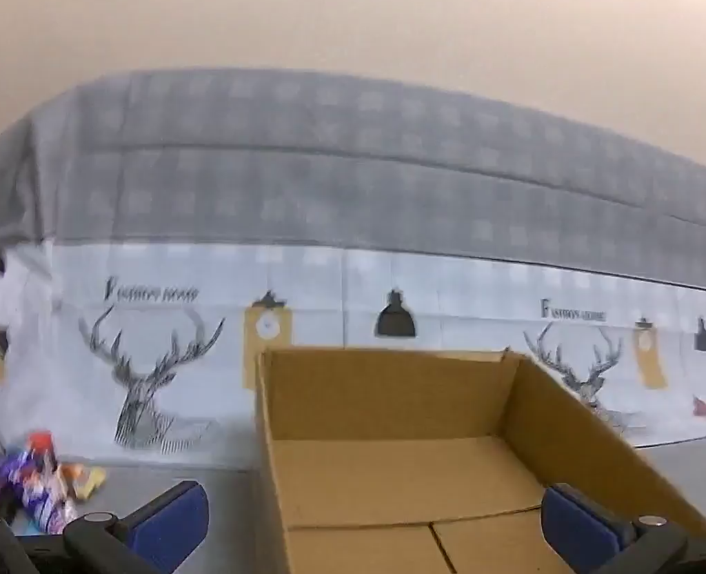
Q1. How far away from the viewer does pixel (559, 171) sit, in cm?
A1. 45.9 centimetres

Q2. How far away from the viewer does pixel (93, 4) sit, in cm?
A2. 46.4 centimetres

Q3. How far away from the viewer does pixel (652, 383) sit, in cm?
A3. 43.0 centimetres

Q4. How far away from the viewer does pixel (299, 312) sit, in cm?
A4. 43.8 centimetres

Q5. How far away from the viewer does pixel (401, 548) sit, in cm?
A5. 25.4 centimetres

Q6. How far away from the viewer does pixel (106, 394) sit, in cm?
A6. 36.6 centimetres

